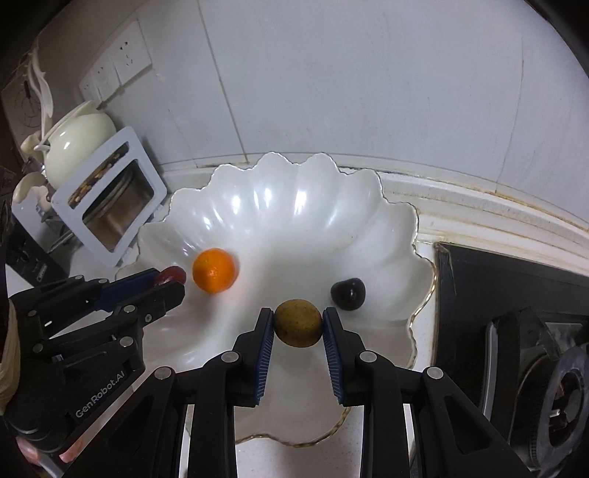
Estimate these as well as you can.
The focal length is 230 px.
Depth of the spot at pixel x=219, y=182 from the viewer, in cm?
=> It's about 25.7cm away.
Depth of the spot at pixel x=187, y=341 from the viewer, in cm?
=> It's about 18.6cm away.
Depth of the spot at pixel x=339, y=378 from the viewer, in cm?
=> It's about 7.1cm away.
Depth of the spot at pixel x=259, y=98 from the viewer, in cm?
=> It's about 21.8cm away.
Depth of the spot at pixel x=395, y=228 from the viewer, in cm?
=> It's about 18.5cm away.
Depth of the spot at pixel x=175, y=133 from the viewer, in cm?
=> It's about 28.8cm away.
